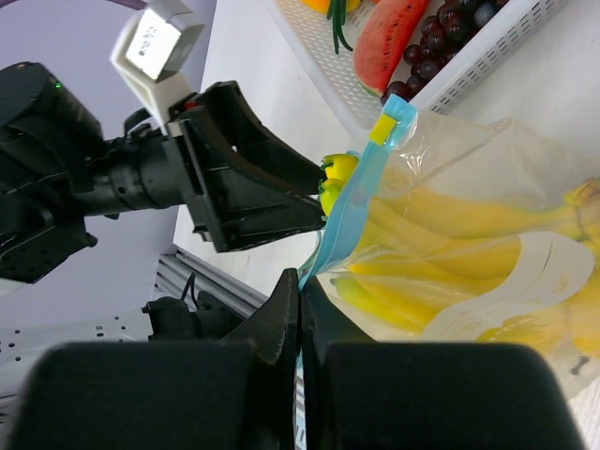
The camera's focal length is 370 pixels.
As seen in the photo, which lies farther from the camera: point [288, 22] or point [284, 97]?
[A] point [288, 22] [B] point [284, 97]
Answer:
[B]
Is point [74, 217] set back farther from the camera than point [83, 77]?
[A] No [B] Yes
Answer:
[A]
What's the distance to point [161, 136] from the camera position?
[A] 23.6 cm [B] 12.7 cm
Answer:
[A]
